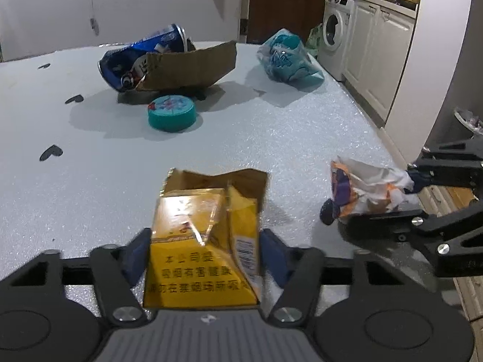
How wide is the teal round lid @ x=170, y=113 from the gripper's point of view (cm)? Side to side, the width of the teal round lid @ x=170, y=113 is about 4.7 cm.
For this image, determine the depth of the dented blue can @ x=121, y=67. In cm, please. The dented blue can @ x=121, y=67 lies at roughly 28.5 cm from the camera.
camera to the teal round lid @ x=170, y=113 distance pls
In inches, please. Along the camera's viewing axis, the teal round lid @ x=170, y=113 is 10.0 in out.
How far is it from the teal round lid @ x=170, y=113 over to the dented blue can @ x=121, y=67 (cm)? The estimated distance from the dented blue can @ x=121, y=67 to the teal round lid @ x=170, y=113 is 9.5 cm.
